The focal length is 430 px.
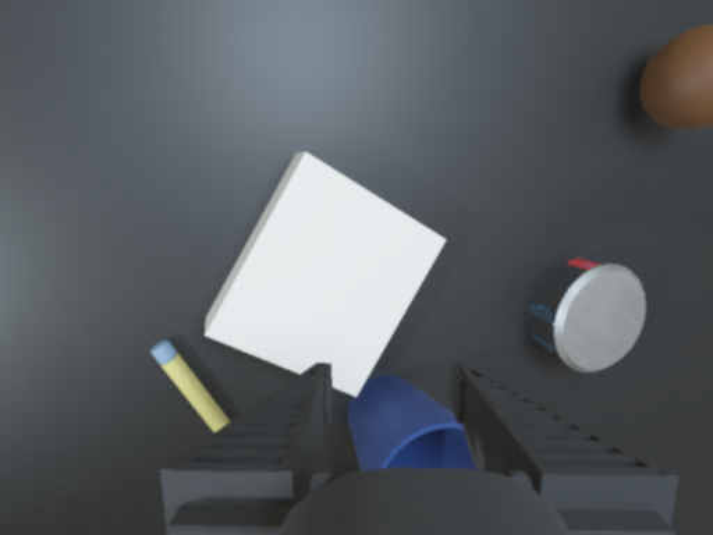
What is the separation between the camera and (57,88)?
0.220m

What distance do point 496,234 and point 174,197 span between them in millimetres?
218

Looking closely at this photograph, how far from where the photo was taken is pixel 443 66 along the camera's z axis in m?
0.278

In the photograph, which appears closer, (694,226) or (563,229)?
(563,229)

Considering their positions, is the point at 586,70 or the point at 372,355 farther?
the point at 586,70

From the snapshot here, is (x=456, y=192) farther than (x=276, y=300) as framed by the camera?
Yes

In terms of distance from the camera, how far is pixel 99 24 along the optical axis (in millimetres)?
219

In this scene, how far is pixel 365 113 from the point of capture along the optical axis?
269 millimetres

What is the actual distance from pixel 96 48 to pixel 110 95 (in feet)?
0.075

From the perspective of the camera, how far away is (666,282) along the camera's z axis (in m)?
0.382

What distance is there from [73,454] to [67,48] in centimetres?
22.8

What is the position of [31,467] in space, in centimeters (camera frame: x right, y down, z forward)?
(-19.1, 11.7, 25.5)

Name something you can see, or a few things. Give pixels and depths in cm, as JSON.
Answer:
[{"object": "can", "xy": [588, 314], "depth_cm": 31.5}, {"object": "ball", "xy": [681, 81], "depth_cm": 28.1}, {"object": "marker", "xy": [190, 385], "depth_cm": 26.2}, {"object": "box", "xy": [323, 276], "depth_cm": 25.1}, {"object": "cup", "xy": [400, 421], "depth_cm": 24.8}]

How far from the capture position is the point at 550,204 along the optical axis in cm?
32.6

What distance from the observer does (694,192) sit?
0.369m

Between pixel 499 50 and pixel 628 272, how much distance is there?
184 millimetres

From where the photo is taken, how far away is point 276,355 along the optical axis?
0.253 m

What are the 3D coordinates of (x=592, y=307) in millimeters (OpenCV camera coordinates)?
(171, 29, 315)
